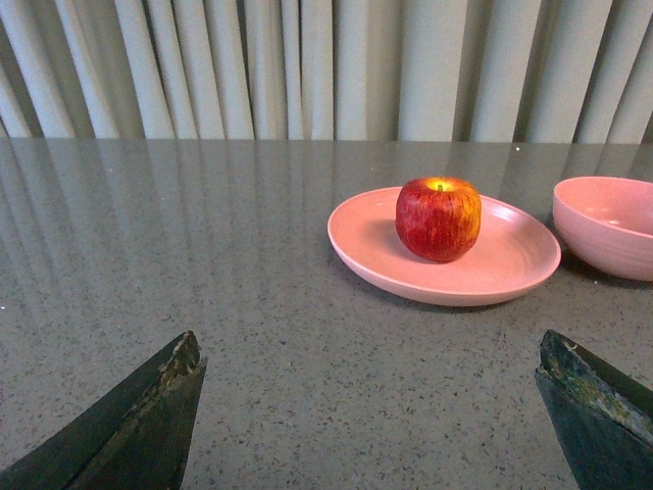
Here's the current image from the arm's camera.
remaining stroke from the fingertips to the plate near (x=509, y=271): 20.5 cm
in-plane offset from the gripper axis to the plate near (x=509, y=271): Right by 14.3 cm, then down by 11.3 cm
